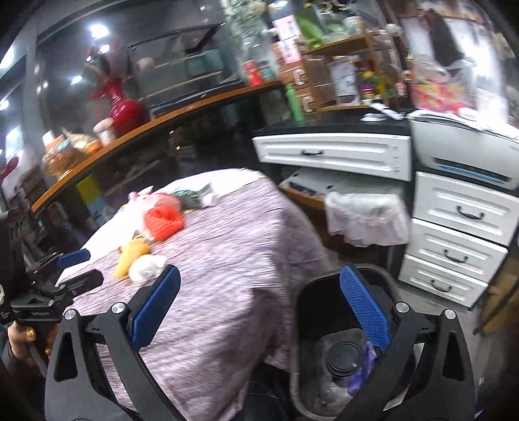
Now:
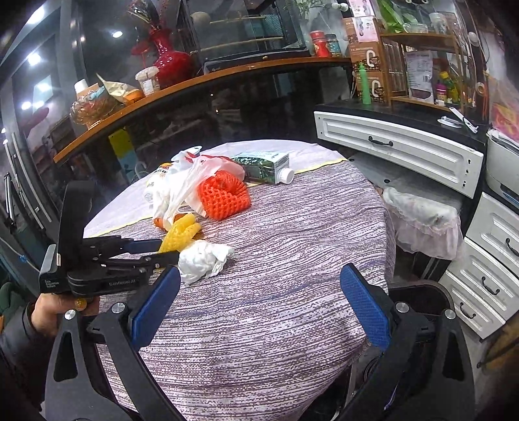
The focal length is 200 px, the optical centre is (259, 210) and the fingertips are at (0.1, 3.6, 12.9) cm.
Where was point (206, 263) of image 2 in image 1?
[150, 269]
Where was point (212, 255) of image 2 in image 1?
[153, 263]
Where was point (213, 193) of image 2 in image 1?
[154, 221]
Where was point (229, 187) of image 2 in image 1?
[165, 215]
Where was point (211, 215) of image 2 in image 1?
[156, 238]
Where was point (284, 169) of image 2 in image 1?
[208, 195]
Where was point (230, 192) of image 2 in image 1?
[167, 219]
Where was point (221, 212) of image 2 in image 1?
[162, 234]
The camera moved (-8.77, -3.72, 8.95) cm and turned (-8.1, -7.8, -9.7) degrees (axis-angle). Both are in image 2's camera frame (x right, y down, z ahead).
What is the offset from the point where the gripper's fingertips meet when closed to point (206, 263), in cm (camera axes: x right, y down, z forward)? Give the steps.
Same point in image 1: (150, 269)
Lens distortion: too large to triangulate
Depth ≈ 21.0 cm
Right of the camera ≈ -5.9 cm
Down from the camera ≈ 5.9 cm
From the fingertips = (right, down, depth) - fingertips = (-5.9, 5.9, 21.0) - (0.1, 3.6, 12.9) = (-6.0, 2.3, 8.1) cm
Between the fingers? no
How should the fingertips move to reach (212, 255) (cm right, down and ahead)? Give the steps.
Same point in image 1: (153, 263)
Lens distortion: large, but it has little effect on this depth
Corrected for the turn = (153, 263) rotated by (8.1, 7.8, 9.7) degrees = (183, 217)
Shift in y = 217 - 255 = -38 px
Pixels from centre = 217 - 210 = 7 px
Depth = (focal length × move down - pixels from centre × move ahead) / shift = (200 × (-3.72) - 7 × 8.95) / (-38) = (-744 - 62.65) / (-38) = -806.65 / (-38) = 21.2 cm
Right of the camera ≈ -5.2 cm
Down from the camera ≈ 5.0 cm
From the fingertips = (right, down, depth) - fingertips = (-5.2, 5.0, 21.2) - (0.1, 3.6, 12.9) = (-5.3, 1.4, 8.3) cm
Between the fingers? no
